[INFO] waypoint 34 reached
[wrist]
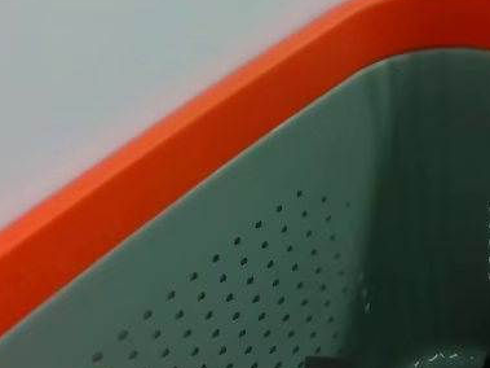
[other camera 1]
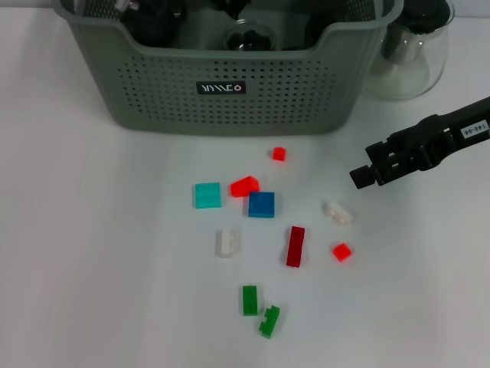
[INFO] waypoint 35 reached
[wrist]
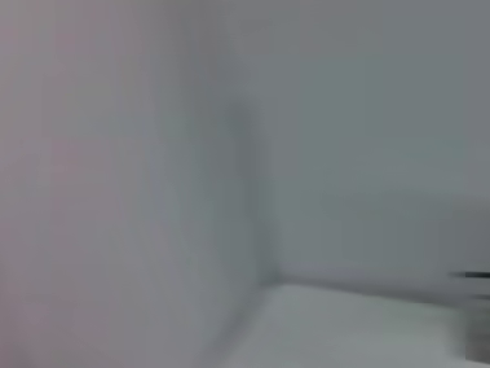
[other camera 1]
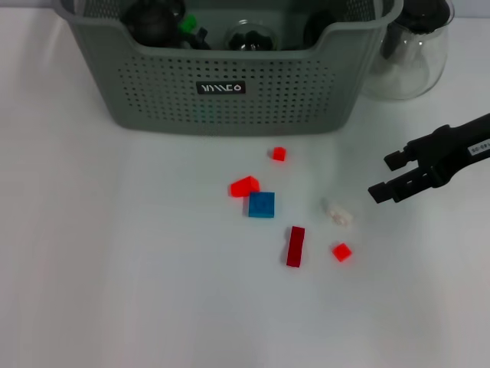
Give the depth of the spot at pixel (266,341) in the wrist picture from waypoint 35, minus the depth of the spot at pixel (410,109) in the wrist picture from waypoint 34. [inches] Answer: 19.8 inches
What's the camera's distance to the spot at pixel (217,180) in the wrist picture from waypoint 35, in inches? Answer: 29.0 inches
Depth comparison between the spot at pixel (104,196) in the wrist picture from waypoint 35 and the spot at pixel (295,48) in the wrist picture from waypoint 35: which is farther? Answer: the spot at pixel (295,48) in the wrist picture from waypoint 35
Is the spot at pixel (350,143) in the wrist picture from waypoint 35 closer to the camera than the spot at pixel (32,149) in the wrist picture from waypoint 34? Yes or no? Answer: no
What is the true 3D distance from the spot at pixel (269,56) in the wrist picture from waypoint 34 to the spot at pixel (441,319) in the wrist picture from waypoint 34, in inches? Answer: 6.7 inches
